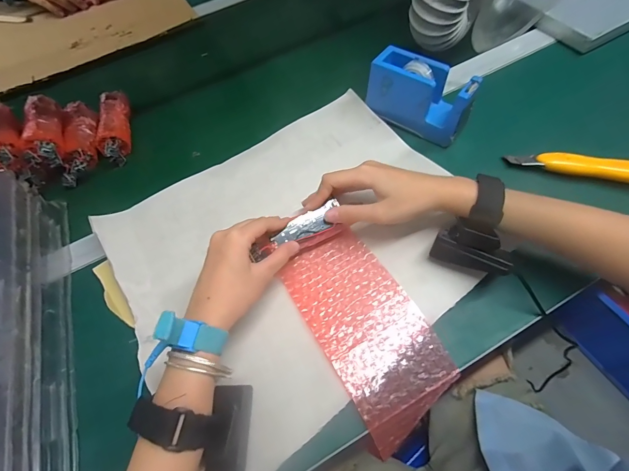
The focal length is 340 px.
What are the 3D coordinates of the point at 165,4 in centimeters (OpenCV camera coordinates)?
(-30.9, -47.8, 67.4)

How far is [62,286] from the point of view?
37.2cm

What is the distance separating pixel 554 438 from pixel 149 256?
1.805 ft

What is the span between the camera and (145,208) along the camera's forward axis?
0.403m

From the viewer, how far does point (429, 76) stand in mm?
404

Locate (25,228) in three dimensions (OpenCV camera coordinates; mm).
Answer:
(-319, -7, 363)

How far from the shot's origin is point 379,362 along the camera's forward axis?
0.310 meters

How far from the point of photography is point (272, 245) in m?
0.353

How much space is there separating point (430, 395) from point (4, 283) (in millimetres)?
412

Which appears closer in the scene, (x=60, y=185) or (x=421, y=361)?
(x=421, y=361)

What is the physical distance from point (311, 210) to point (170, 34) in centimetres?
53.0

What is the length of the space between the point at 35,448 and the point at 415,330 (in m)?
0.336

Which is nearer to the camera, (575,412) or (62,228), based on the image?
(62,228)

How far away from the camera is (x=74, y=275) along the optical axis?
0.390m

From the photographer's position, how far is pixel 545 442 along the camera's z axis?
1.445ft

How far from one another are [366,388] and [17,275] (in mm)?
355

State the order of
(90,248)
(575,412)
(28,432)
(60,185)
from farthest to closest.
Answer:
(575,412) > (60,185) > (90,248) > (28,432)

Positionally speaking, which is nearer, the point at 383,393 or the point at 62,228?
the point at 383,393

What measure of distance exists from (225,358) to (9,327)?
0.636ft

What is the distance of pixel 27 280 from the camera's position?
33.6 cm

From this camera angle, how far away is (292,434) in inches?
11.62

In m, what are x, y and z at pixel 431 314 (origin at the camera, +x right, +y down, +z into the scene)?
(0.113, 0.076, 0.329)

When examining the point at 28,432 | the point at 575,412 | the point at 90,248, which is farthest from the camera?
the point at 575,412
